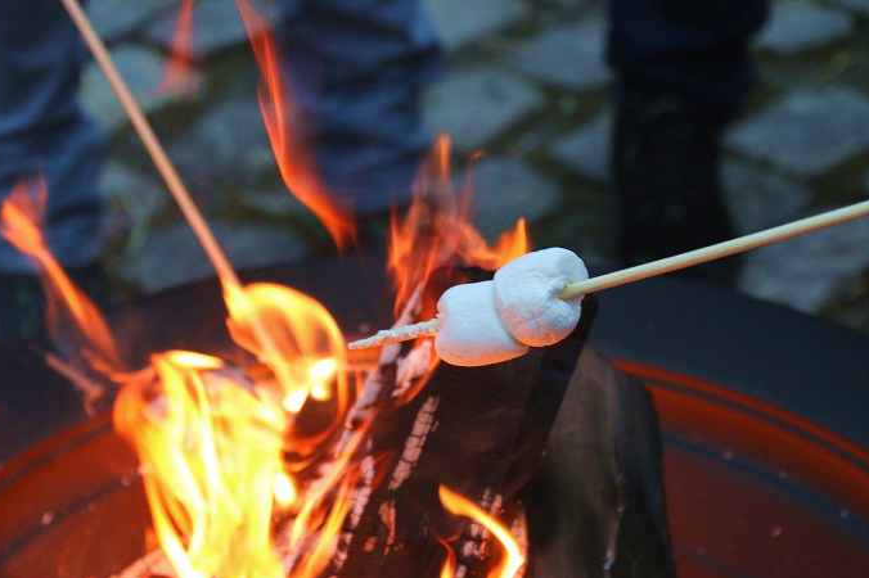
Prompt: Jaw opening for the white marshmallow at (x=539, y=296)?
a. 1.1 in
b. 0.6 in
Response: a

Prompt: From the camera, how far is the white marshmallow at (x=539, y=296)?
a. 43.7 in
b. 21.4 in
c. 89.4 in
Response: b

